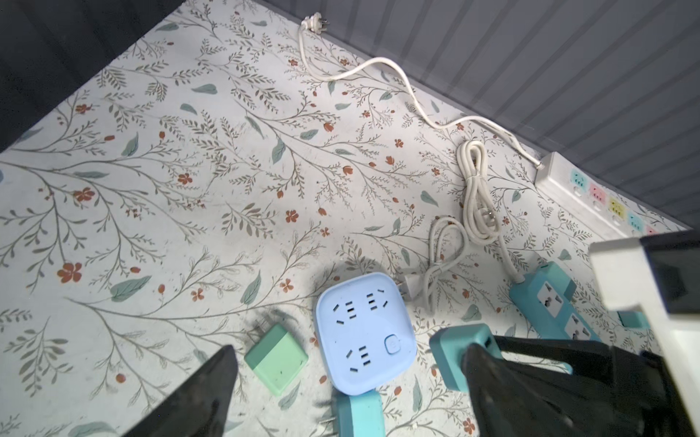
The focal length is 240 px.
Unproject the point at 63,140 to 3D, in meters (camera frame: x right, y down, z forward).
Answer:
(-0.312, -0.080, 0.267)

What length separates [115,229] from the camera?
0.25 m

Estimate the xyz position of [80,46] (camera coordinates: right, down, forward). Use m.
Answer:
(-0.346, -0.205, 0.314)

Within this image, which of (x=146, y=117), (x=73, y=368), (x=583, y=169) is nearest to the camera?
(x=73, y=368)

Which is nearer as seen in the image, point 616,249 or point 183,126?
point 616,249

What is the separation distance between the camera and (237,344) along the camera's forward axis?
0.797 feet

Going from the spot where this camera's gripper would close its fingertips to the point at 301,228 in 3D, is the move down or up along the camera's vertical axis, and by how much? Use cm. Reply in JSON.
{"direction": "up", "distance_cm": 4.0}

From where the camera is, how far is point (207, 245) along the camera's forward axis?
0.27 metres

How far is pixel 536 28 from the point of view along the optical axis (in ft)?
1.27

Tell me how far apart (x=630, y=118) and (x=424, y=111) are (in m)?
0.37

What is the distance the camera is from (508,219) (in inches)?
16.15

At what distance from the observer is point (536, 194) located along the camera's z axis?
17.81 inches

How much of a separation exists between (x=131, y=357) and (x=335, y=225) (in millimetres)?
228

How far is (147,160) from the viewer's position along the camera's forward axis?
28.3cm

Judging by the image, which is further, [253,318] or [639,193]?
[639,193]

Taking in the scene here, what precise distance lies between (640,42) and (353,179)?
0.47 meters

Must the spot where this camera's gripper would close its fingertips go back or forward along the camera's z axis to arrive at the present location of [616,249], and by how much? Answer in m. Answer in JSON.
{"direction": "forward", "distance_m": 0.028}

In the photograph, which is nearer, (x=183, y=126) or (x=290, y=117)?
(x=183, y=126)

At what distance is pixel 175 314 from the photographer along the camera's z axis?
0.779 ft

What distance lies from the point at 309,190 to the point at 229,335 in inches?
7.02

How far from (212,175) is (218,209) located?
0.144ft

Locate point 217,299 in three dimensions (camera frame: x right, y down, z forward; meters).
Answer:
(-0.137, 0.077, 0.252)

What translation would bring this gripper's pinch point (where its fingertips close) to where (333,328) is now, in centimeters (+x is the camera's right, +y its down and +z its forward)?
(-1.7, 5.1, 15.1)

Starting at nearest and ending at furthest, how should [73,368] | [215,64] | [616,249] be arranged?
[616,249], [73,368], [215,64]

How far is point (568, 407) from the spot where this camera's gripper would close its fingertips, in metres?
0.13

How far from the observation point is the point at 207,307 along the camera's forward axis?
24.7 centimetres

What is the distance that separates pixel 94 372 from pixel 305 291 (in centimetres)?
18.6
